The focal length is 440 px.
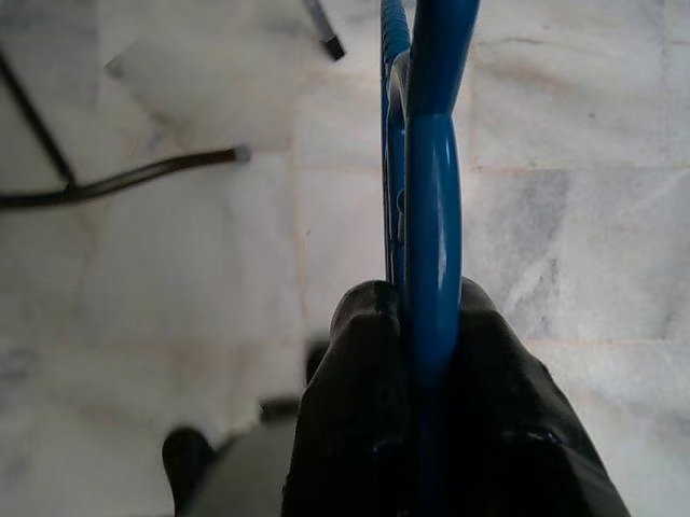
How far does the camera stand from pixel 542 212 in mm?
648

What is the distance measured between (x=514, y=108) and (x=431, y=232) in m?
0.686

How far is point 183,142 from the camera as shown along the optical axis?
2.213 feet

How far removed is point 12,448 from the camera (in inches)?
25.31

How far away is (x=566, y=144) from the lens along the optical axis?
65.9 cm

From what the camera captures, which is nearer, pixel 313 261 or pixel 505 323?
pixel 505 323

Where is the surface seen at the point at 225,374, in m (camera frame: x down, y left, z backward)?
(0.179, 0.176, -0.638)

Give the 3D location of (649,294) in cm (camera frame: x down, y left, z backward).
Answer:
(6.1, -45.4, -63.8)

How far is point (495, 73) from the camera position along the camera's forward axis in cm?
67.2

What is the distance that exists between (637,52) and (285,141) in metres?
0.570

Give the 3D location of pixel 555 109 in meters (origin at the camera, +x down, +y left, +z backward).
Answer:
(-0.224, -0.327, -0.665)

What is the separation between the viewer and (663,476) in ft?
2.012

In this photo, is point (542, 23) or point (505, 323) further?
point (542, 23)

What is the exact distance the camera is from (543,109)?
0.665 m

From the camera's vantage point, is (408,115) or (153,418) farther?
(153,418)

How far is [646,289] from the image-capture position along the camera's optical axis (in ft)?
2.095

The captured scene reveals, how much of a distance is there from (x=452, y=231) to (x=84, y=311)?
2.390ft

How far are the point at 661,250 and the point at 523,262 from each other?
0.210 m

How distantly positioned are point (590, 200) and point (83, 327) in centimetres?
79.4

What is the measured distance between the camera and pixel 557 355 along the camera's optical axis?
0.629 m

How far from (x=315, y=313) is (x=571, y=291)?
1.255ft
